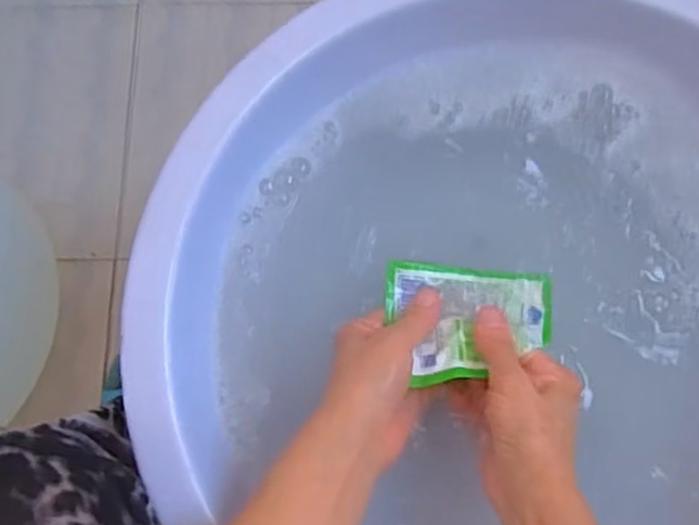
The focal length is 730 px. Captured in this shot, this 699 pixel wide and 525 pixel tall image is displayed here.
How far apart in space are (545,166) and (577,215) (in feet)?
0.121

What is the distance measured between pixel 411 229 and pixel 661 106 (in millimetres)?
177

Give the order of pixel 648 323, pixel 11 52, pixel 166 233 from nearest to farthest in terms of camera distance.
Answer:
pixel 166 233 → pixel 648 323 → pixel 11 52

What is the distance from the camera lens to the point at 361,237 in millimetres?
470

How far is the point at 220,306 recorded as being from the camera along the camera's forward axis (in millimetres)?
445

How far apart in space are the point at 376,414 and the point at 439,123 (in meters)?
0.193

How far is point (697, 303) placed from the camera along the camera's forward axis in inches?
17.58

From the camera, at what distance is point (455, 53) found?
0.471 metres

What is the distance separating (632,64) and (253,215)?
258mm

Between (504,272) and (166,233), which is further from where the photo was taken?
(504,272)

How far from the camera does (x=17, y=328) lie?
660 millimetres

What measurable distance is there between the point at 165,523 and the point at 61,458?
0.289ft

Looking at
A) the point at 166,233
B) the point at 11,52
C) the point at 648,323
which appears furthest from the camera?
the point at 11,52

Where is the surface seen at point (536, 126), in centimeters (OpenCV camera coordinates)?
(12.0, -8.7, 46.7)

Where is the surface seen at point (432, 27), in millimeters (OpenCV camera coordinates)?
(54, -151, 470)

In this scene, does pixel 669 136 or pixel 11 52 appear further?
pixel 11 52

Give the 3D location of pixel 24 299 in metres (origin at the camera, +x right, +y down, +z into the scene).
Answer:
(-0.296, 0.034, 0.665)

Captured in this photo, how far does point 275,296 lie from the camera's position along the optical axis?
455 millimetres

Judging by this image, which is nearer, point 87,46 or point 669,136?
point 669,136

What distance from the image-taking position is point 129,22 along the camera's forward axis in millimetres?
832

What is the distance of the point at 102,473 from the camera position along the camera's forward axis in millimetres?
313

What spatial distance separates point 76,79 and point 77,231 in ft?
0.586

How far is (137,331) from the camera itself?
1.282 feet
